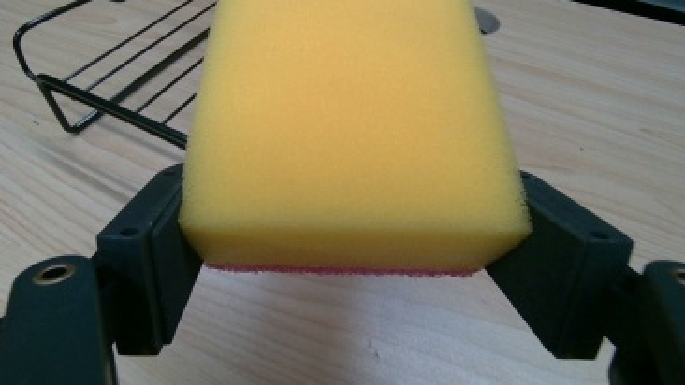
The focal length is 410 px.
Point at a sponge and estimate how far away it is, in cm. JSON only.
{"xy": [352, 178], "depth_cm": 7.7}
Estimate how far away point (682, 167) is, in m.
0.242
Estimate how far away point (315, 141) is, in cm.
8.1
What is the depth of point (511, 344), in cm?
17.0
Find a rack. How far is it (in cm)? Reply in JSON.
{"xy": [130, 83], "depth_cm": 27.6}
